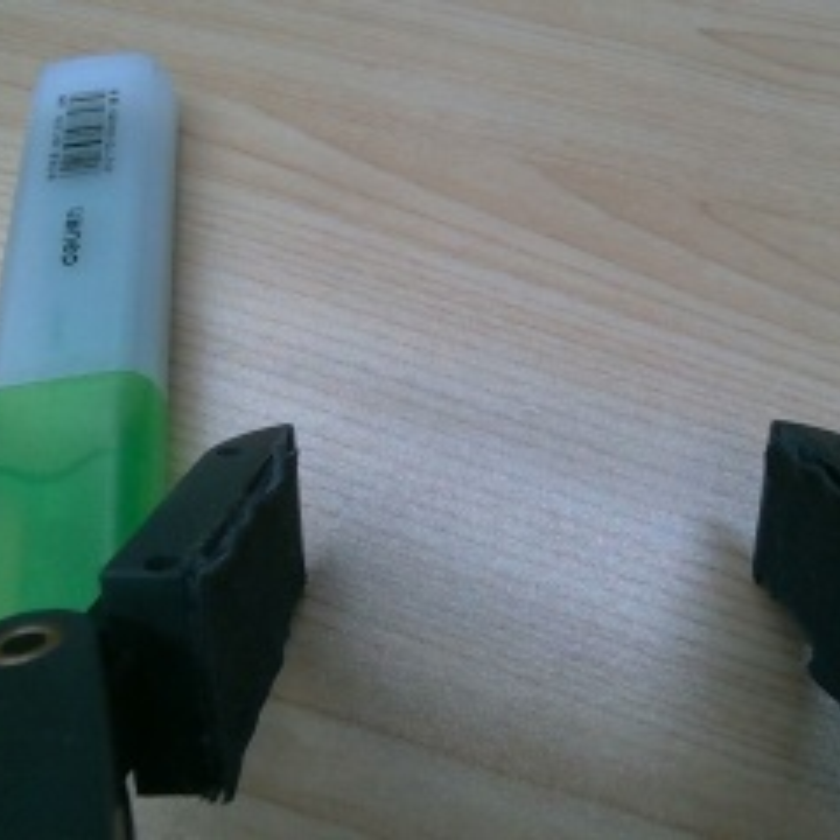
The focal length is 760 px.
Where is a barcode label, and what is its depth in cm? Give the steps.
Position in the image: (82, 155)
Edges: (54, 134), (113, 134)
Size in pixels = 113 - 54 = 59 px
Physical size: about 1.0 cm
Distance = focal length * physical size / size in pixels = 760 * 1.0 / 59 = 12.9 cm
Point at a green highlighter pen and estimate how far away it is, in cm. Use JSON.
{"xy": [64, 463], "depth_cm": 9.8}
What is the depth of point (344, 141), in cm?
15.3
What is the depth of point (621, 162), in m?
0.149
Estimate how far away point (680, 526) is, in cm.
11.0
